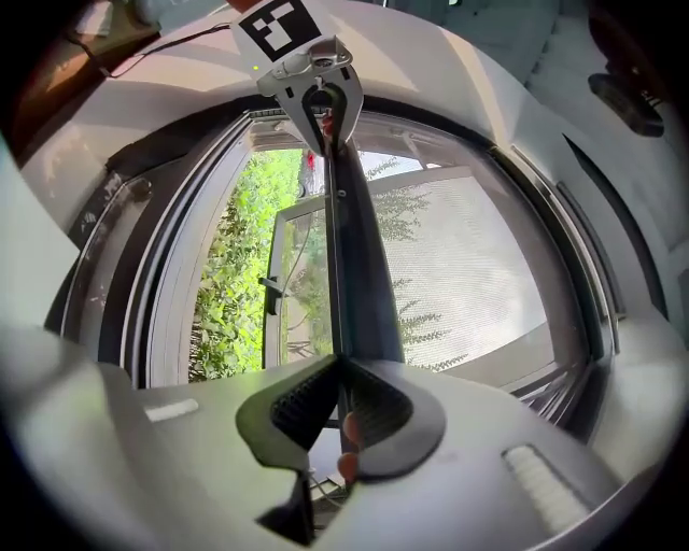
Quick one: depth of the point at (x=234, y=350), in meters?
0.423
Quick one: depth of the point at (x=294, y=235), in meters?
0.581
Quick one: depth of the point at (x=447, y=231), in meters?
0.414
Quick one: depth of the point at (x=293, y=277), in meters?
0.508
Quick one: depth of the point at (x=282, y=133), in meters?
0.352
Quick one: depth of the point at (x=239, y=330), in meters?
0.469
